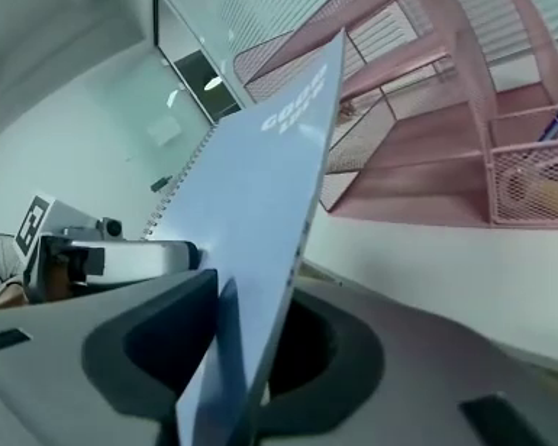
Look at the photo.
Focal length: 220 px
Question: Determine whether the spot at <402, 26> is located at a distance greater than 80 centimeters from the camera. Return JSON.
Answer: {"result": false}

Question: Compute the depth of the spot at <142, 167> in camera coordinates. Answer in centimetres. No need to be exact. Return JSON.
Answer: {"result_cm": 180}

Question: How far does the camera sit from the spot at <106, 87>? Answer in centimetres. No need to be exact. Return JSON.
Answer: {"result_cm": 150}

Question: Which is nearer in depth, the spot at <165, 15> or the spot at <100, 257>? Return JSON.
Answer: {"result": "spot at <100, 257>"}

Question: I want to know how far the spot at <113, 48> is from the camera. Answer in centimetres. No need to be exact. Return JSON.
Answer: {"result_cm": 147}

Question: The spot at <402, 26> is how far from the spot at <142, 167>? Answer in centimetres. No need to be exact. Return JSON.
Answer: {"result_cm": 217}

Question: Any idea how far the spot at <106, 87> is from the spot at <165, 15>? Answer in centimetres. No need to be exact. Return JSON.
Answer: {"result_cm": 99}

Question: What is the depth value of the spot at <231, 42>? Answer in centimetres. No need to be exact. Return JSON.
Answer: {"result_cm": 91}

